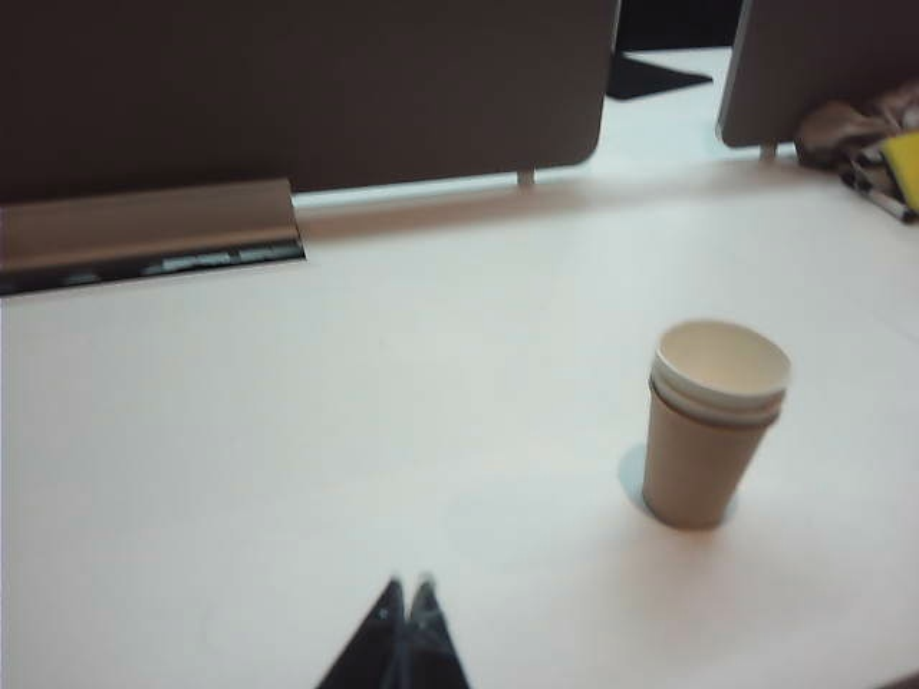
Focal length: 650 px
Q: How far left or right should I steer the arm to line up with the tan cup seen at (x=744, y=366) (cm)? Count left as positive.
A: -16.5
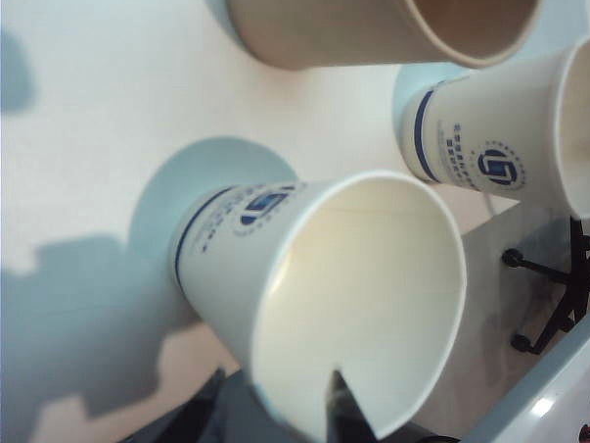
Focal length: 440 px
Q: How far left or right should I steer the arm to line up with the white cup seen at (x=512, y=129) (cm)? Positive means left.
A: -8.4
